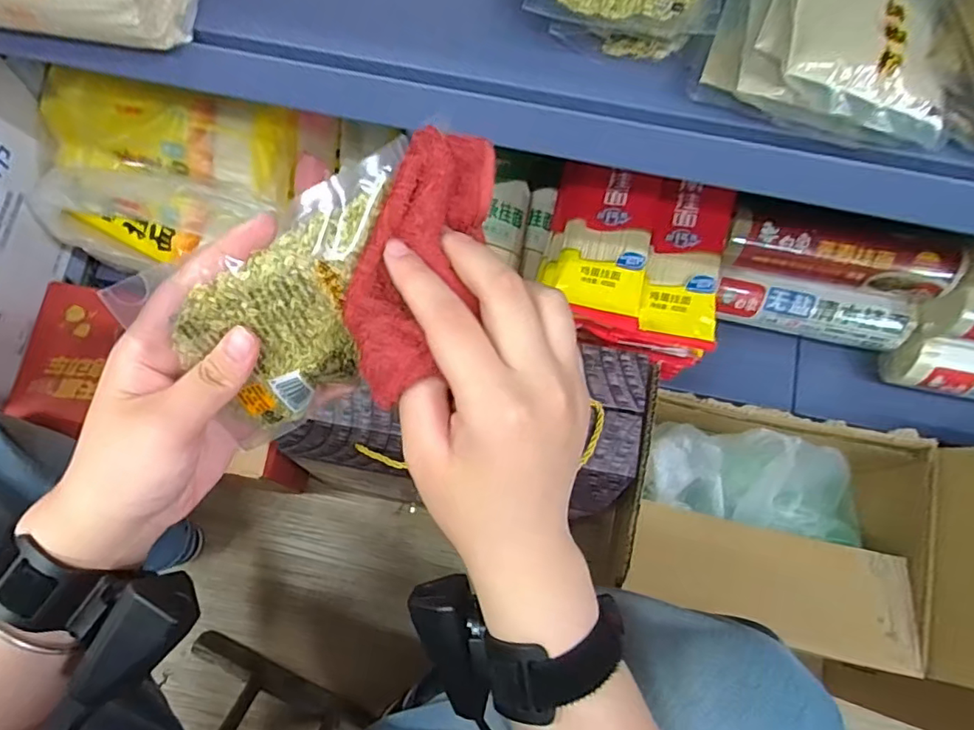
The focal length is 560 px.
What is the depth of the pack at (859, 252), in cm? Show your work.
Edges: (731, 231), (962, 271)
Real span: about 26.3 cm
Span in pixels = sqrt((962 - 731)^2 + (271 - 231)^2) = 234 px
Distance = focal length * real span / span in pixels = 560 * 26.3 / 234 = 62.9 cm
